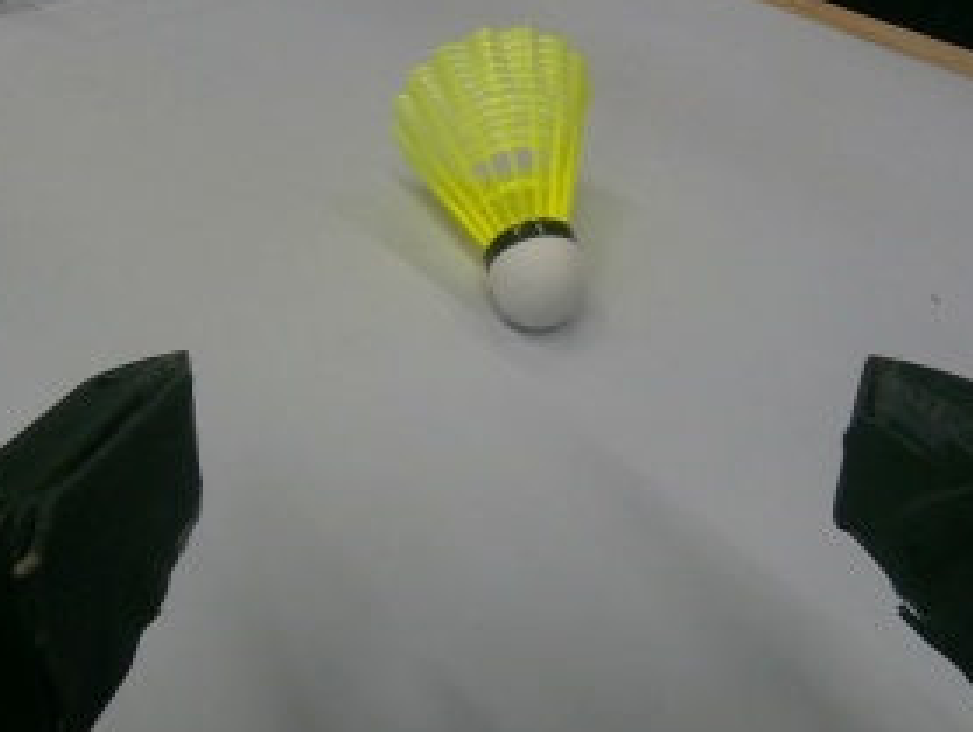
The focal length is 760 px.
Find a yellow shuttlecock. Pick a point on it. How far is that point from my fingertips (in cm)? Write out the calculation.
Where the fingertips would meet: pixel (500, 394), depth ~ 11.2 cm
Yellow shuttlecock: pixel (488, 103), depth ~ 22.2 cm
Forward = object depth - fingertip depth = 22.2 - 11.2 = 11.0 cm
Right of the fingertips ~ 0.5 cm
Down from the fingertips ~ -7.8 cm
Total distance = sqrt(forward**2 + right**2 + down**2) = sqrt(11.0**2 + 0.5**2 + (-7.8)**2) = 13.5 cm
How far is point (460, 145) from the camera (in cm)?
22.5
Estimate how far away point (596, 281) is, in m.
0.239
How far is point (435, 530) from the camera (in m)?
0.173
